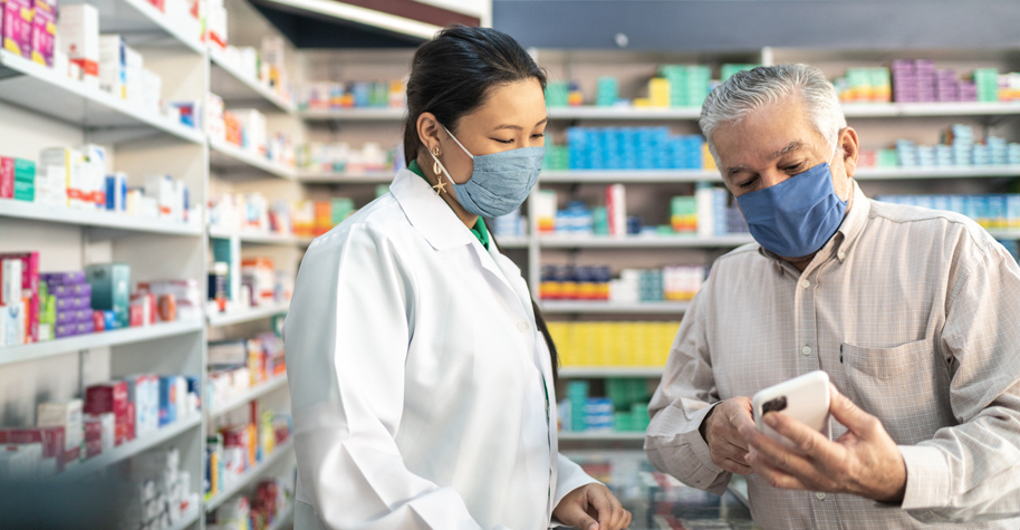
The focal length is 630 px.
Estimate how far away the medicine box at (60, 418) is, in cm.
231.4
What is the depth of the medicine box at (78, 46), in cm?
229.1
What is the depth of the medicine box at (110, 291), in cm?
254.3
